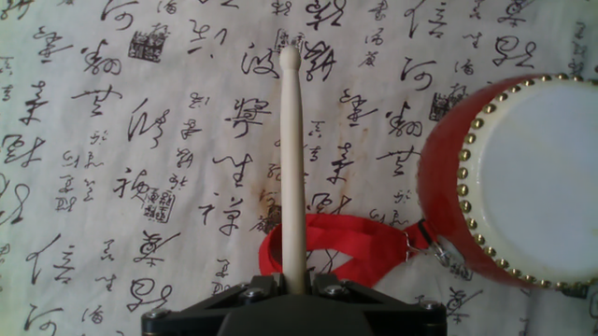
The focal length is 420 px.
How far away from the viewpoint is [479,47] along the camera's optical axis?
1.429 feet

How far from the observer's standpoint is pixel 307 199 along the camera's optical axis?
420 millimetres

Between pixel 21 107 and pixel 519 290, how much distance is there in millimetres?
520

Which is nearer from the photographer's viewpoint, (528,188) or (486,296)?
(528,188)

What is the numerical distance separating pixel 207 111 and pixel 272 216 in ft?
0.400

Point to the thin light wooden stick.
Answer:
[291,160]

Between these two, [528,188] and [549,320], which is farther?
[549,320]

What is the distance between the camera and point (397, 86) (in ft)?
1.409

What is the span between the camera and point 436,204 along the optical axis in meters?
0.351

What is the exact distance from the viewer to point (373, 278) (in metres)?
0.410

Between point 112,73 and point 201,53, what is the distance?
0.288ft

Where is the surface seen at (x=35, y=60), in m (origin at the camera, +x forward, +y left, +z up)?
(0.411, 0.258, 0.101)

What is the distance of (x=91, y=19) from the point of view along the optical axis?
0.418m

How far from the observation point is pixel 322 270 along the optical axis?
41.6 centimetres

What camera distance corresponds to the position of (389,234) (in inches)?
16.01

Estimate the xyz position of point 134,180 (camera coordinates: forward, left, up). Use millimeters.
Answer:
(412, 163, -16)

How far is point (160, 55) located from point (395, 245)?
295 mm
